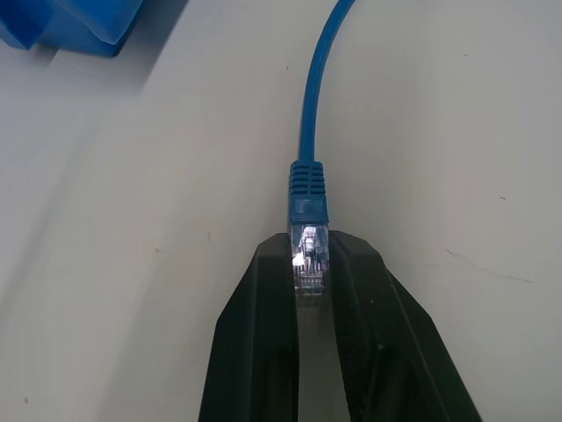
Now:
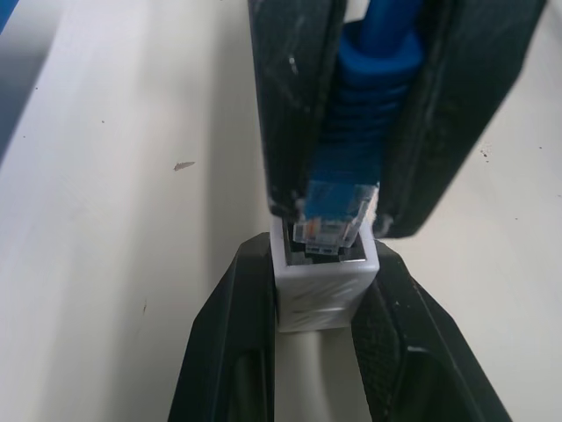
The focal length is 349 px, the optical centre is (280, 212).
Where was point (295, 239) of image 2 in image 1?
on the gripper
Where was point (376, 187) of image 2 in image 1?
on the gripper
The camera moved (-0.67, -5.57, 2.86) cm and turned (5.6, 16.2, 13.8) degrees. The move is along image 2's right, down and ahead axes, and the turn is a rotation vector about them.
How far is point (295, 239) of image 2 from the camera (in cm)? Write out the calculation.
Same point in image 1: it moves with the camera, so can't triangulate
Depth ≈ 6.9 cm
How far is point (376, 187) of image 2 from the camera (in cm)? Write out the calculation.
Same point in image 1: it moves with the camera, so can't triangulate
Depth ≈ 5.7 cm
